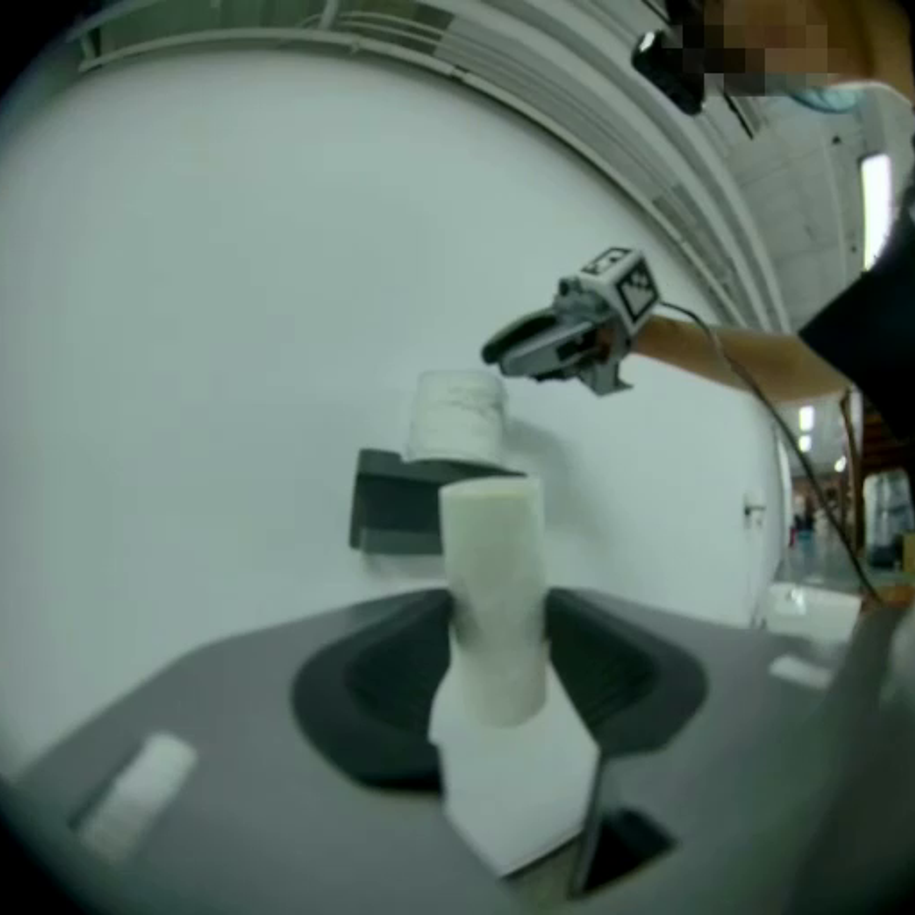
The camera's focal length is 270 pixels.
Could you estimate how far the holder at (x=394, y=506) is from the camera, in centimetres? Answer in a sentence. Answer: The holder at (x=394, y=506) appears at a camera distance of 28.8 centimetres.
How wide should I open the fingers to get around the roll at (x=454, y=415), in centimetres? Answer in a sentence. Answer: The roll at (x=454, y=415) is roughly 9.3 centimetres across.
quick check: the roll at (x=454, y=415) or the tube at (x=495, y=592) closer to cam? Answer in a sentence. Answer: For the roll at (x=454, y=415) versus the tube at (x=495, y=592), closer to the camera is the tube.
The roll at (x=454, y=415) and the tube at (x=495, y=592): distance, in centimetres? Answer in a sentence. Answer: The distance from the roll at (x=454, y=415) to the tube at (x=495, y=592) is 18.1 centimetres.
